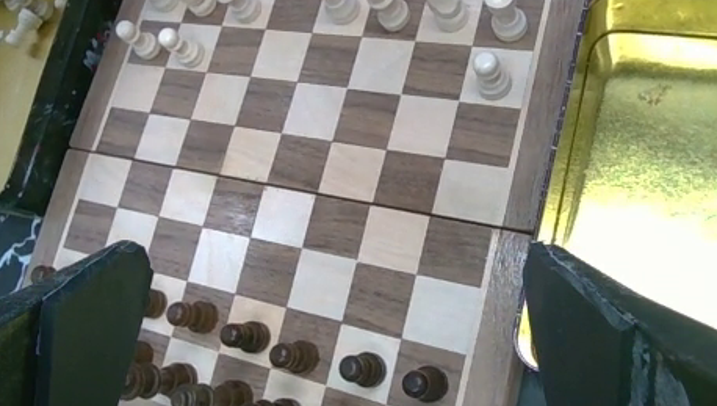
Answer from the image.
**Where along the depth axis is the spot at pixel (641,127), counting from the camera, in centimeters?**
31.4 centimeters

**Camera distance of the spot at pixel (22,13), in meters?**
0.472 meters

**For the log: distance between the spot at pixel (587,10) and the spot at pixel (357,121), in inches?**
4.8 inches

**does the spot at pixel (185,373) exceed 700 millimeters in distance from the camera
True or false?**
false

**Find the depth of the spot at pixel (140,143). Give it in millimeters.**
396 millimeters

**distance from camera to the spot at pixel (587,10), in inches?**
11.5 inches

